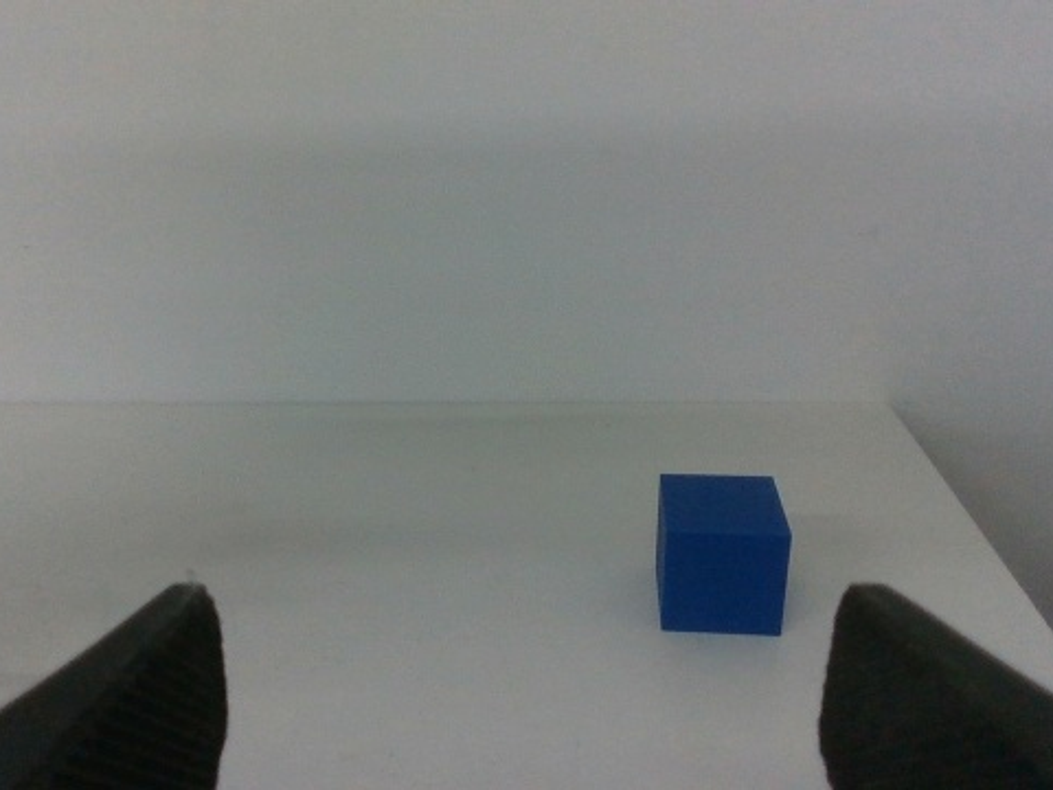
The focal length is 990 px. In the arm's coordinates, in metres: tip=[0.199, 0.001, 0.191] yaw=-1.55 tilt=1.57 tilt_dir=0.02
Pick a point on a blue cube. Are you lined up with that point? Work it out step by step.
Blue cube: pixel (722, 525)
Spot straight below the gripper: below the picture
Gap right in the picture ≈ 0.094 m
Gap up in the picture ≈ 0.271 m
Picture right, in the arm's axes = (cos(yaw), sin(yaw)) = (cos(-1.55), sin(-1.55)) = (0.021, -1.000)
Picture up, in the arm's axes = (-sin(yaw), cos(yaw)) = (1.000, 0.021)
Move = gap right × picture right + gap up × picture up = 0.094 × (0.021, -1.000) + 0.271 × (1.000, 0.021) = (0.273, -0.088) m
New position = tip + move = (0.199, 0.001) + (0.273, -0.088) = (0.472, -0.087) m
Length of the move = √(0.273² + (-0.088)²) = 0.287 m
Lined up (within 0.02 m)? 0.287 ≥ 0.02, so no
